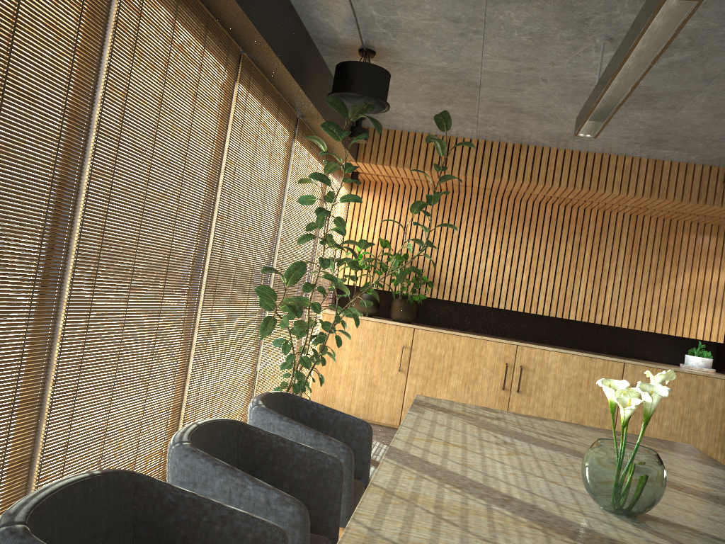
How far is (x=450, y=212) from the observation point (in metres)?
8.47

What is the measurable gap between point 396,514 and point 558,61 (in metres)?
3.83

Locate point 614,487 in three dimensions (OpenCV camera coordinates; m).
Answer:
(0.89, 0.76, 2.22)

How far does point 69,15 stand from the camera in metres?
2.54

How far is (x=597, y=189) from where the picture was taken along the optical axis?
273 inches

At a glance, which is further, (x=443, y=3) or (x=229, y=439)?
(x=443, y=3)

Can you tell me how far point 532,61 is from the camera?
4.74 metres

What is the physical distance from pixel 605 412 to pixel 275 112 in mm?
5051

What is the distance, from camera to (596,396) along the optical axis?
728cm

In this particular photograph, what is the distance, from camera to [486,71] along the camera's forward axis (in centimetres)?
508

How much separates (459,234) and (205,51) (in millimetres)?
5267

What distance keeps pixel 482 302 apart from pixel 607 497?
5948mm

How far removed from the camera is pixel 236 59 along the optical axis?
4204mm

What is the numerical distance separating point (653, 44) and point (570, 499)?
2.00 meters

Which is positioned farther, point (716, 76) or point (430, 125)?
point (430, 125)

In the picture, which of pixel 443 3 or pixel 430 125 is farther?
pixel 430 125

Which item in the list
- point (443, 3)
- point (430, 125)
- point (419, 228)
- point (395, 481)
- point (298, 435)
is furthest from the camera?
point (419, 228)

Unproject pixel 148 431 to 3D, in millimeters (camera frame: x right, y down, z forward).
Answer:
(-1285, 954, 3768)

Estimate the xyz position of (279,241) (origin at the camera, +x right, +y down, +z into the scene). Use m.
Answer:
(-0.76, -0.27, 5.73)

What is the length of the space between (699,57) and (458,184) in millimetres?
3764

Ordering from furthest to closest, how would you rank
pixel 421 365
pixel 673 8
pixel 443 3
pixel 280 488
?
pixel 421 365 > pixel 443 3 > pixel 280 488 > pixel 673 8

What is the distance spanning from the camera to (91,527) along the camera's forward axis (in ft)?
5.88

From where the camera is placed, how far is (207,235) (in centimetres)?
424
